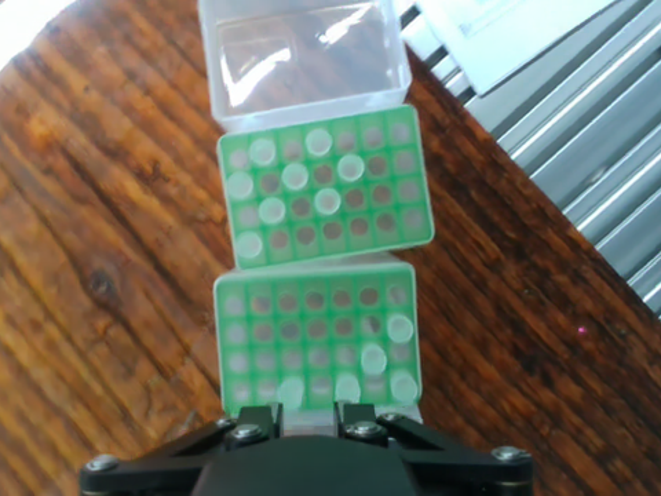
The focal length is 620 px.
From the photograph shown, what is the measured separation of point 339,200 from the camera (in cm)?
36.7

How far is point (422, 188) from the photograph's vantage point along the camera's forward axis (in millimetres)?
379

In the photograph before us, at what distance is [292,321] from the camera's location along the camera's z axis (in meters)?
0.387

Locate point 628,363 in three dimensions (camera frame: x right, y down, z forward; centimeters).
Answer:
(24.5, 9.4, 51.9)

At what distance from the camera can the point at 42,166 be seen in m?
0.514

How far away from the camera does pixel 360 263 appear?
0.391 metres

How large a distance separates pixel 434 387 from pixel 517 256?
0.128m

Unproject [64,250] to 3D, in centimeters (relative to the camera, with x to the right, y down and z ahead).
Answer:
(-22.2, 0.2, 51.6)

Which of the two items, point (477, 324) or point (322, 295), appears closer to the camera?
point (322, 295)

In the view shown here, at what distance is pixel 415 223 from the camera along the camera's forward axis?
1.248 feet

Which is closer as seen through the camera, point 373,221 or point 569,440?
point 373,221

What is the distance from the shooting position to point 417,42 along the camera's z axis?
509 mm

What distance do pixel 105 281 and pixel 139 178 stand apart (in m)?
0.091

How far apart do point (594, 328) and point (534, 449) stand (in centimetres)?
11.2

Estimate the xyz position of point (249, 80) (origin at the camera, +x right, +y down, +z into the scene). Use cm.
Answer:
(-5.5, -11.4, 42.4)

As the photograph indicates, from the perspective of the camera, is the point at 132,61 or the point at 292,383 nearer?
the point at 292,383

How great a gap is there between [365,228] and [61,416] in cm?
32.5

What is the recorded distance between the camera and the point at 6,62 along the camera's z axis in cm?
51.0

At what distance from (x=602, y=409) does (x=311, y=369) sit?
277 mm

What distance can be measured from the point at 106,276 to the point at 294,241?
21.7 centimetres

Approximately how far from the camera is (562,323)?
0.518 metres
